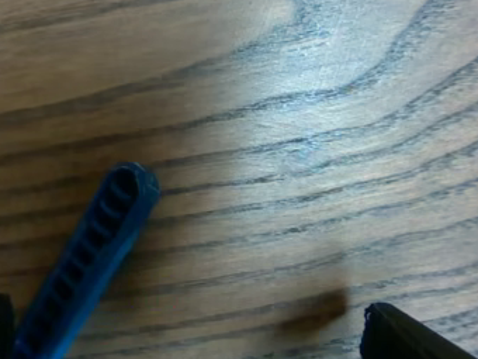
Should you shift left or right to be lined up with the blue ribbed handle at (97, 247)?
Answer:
The answer is left.
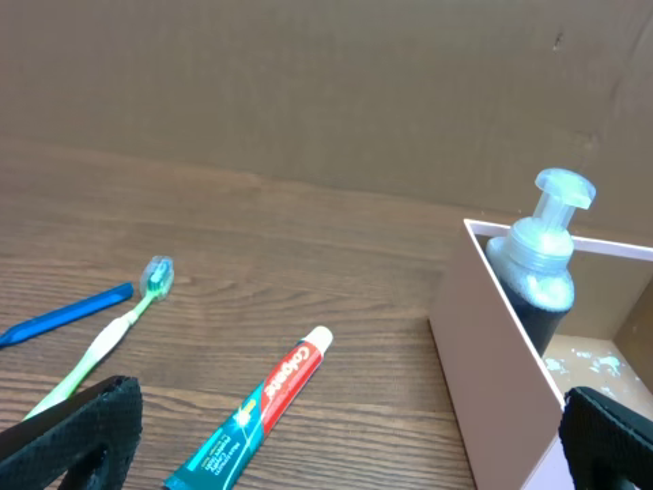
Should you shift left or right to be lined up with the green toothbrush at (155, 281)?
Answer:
The answer is left.
